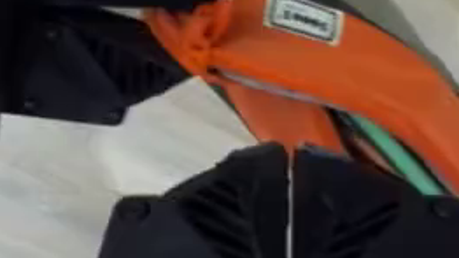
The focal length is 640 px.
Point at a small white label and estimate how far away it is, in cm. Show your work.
Location: (298, 16)
Edge pixels: (266, 6), (340, 28)
Size in the image = √((340 − 266)² + (28 − 6)²) = 77 px
Physical size ≈ 3.7 cm
Distance from the camera = focal length × physical size / size in the image = 640 × 3.7 / 77 = 30.8 cm
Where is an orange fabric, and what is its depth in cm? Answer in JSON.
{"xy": [365, 74], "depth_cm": 29.6}
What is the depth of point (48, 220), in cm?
41.8
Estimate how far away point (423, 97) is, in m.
0.30
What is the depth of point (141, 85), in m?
0.27
